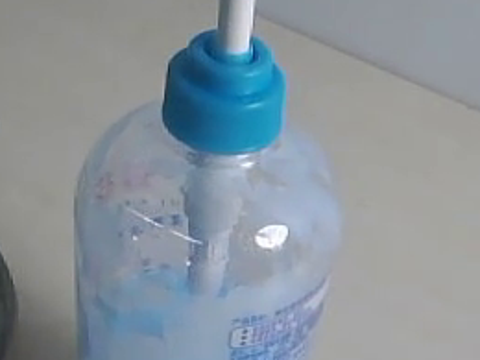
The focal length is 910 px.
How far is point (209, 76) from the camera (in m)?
0.248
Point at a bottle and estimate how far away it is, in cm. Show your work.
Position in the image: (209, 222)
Edge pixels: (76, 215), (338, 215)
Span in the image = 338 - 76 = 262 px
Physical span: about 8.1 cm
Depth = focal length * physical span / span in the image = 910 * 8.1 / 262 = 28.1 cm
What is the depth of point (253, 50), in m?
0.253
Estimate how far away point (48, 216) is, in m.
0.507
